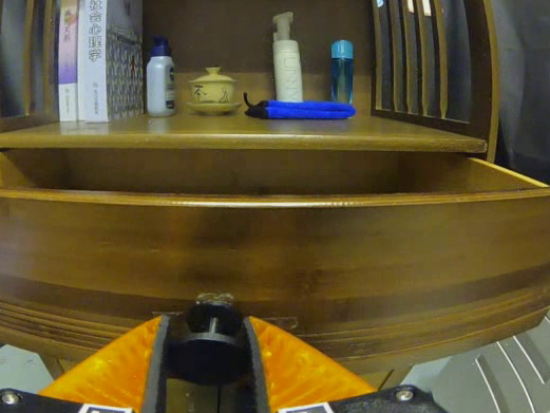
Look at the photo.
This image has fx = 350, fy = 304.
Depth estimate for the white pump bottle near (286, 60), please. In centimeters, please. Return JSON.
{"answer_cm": 50.3}
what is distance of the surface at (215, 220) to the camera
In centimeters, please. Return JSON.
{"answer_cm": 15.0}
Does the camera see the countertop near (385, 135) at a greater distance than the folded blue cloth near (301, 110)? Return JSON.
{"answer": false}
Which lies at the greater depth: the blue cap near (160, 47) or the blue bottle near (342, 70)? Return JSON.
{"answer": "blue bottle"}
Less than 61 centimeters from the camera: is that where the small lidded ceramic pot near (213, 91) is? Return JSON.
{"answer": true}
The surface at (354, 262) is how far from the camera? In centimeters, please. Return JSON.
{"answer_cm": 16.5}
